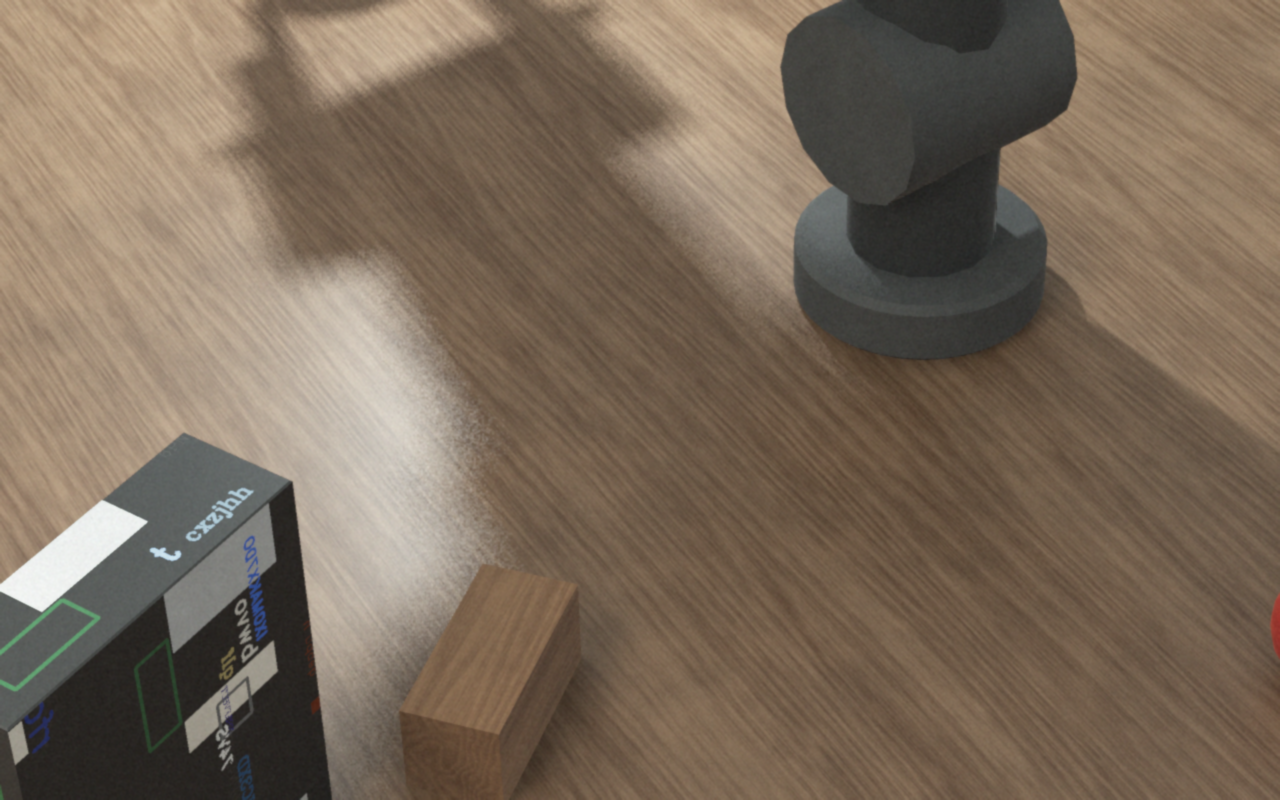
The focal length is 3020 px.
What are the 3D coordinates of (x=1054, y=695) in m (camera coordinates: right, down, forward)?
(0.186, 0.133, 1.354)

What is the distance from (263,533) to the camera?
1175mm

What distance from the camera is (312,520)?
145.6 centimetres

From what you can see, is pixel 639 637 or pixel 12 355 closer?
pixel 639 637

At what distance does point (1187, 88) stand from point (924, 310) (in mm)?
302

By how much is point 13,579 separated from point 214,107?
2.105 feet

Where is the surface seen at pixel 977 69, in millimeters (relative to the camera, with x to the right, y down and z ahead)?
(163, -160, 1458)

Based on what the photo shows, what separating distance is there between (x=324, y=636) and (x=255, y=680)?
18.6cm

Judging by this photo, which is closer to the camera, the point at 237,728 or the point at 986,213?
the point at 237,728

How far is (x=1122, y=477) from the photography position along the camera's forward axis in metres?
1.47

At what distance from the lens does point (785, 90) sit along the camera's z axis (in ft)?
4.97

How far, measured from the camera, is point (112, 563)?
45.03 inches

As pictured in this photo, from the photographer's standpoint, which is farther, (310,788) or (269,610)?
(310,788)

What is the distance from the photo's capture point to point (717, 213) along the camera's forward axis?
1644mm

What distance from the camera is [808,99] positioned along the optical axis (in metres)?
1.50

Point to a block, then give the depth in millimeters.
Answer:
[491,685], 1300 millimeters

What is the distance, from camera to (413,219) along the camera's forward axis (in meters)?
1.65

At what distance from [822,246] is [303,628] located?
0.44m
